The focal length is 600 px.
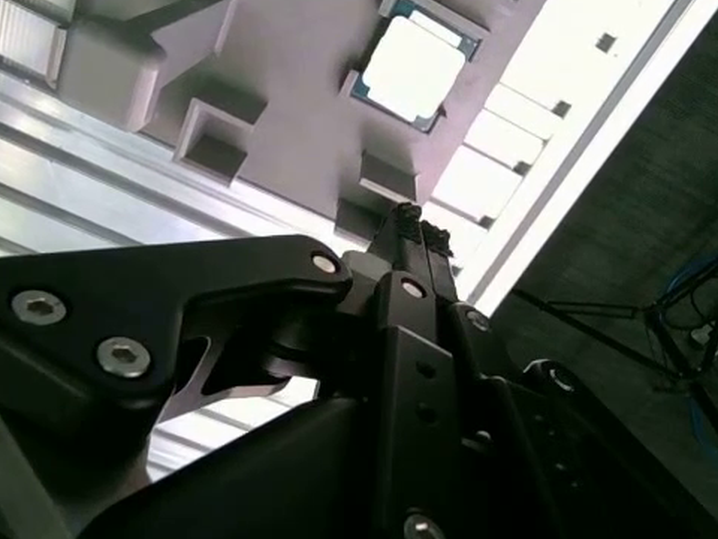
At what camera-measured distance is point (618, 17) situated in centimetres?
31.0

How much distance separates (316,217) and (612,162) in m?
1.01

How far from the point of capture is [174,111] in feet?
1.13

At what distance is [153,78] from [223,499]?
166 mm

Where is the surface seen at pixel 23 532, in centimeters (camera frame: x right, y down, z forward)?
(-4.0, 3.1, 6.9)

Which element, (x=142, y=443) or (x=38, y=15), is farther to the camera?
(x=38, y=15)

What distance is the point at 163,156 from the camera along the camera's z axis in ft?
1.18

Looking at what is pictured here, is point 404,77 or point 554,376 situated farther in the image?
point 404,77

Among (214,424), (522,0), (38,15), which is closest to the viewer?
(522,0)

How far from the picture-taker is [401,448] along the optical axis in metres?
0.07

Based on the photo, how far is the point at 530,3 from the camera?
30.2cm

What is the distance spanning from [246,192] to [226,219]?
2.4 centimetres

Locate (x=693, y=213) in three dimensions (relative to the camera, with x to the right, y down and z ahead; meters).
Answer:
(0.710, -0.119, 1.249)

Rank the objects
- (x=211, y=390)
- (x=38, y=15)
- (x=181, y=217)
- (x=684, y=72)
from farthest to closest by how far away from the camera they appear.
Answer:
(x=684, y=72)
(x=181, y=217)
(x=38, y=15)
(x=211, y=390)

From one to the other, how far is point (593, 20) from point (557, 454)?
291mm

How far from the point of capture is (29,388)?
0.07 meters

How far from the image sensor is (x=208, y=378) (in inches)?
4.06

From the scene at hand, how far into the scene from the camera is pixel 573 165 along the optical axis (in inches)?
13.81

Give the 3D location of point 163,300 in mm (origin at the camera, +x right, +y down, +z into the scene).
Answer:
(-28, 4, 85)

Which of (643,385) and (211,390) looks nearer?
(211,390)

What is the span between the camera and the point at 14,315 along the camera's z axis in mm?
71

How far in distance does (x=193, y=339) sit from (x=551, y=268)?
132.3cm

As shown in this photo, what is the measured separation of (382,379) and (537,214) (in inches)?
11.99
